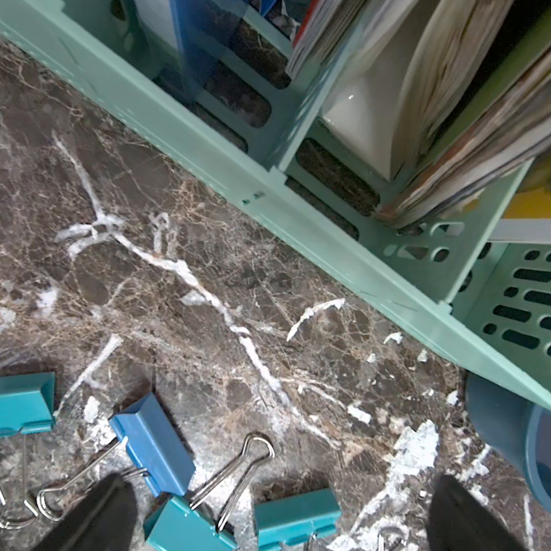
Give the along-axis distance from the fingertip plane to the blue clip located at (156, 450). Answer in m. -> 0.078
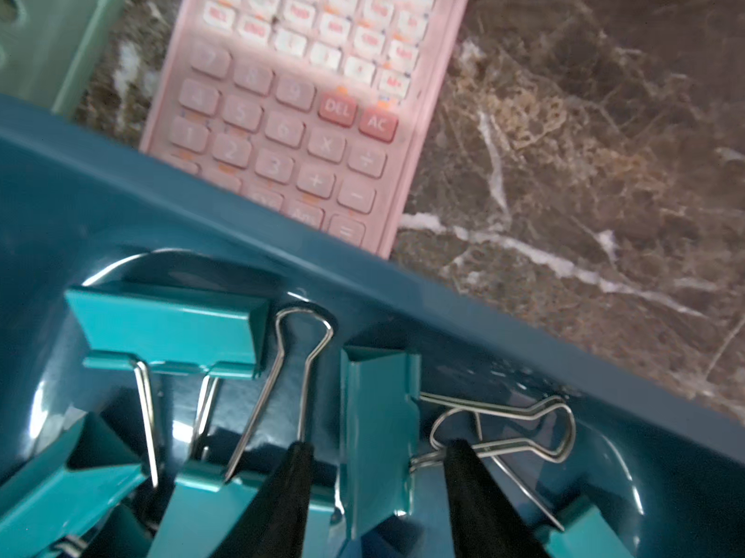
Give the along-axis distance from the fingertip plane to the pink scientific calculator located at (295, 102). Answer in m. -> 0.043
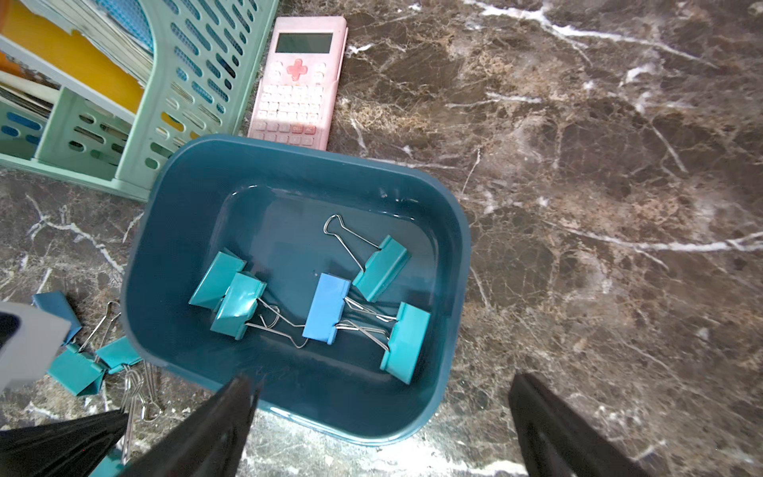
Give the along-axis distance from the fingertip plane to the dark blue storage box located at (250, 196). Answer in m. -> 0.193
